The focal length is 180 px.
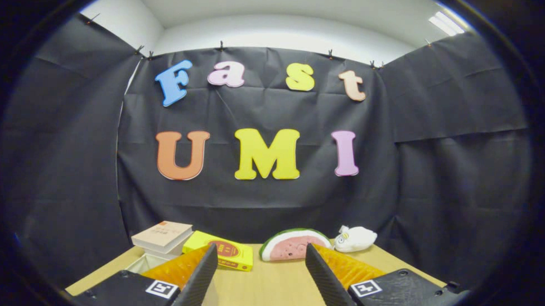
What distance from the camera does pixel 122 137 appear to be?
34.10 inches

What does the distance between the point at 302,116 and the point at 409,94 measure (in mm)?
839

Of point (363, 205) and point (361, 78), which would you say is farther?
point (361, 78)

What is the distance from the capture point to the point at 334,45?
123.0cm

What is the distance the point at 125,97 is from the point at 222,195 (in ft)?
3.697

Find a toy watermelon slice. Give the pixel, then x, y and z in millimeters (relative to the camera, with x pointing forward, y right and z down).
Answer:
[294, 244], at (600, 86, 398)

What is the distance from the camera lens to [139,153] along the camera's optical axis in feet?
2.920

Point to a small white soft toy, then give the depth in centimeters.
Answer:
(356, 238), 62.4 centimeters

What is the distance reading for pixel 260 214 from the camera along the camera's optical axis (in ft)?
2.953

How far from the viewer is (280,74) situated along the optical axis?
3.616 feet

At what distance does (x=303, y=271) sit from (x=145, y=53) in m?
2.123

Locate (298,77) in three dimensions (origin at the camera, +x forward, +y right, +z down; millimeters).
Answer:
(1112, 175, -588)

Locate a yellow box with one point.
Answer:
(220, 256)

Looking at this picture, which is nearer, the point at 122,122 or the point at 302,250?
the point at 302,250

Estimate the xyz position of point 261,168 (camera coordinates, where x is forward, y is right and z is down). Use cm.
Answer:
(96.3, -6.0, 9.6)

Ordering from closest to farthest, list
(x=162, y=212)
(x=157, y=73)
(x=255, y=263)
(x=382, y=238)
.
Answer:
1. (x=255, y=263)
2. (x=162, y=212)
3. (x=382, y=238)
4. (x=157, y=73)

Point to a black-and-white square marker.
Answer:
(163, 289)

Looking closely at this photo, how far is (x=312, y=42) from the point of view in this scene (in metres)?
1.218

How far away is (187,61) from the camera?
1.089 metres

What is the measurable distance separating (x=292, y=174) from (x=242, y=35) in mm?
1359

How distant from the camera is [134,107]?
94.9cm
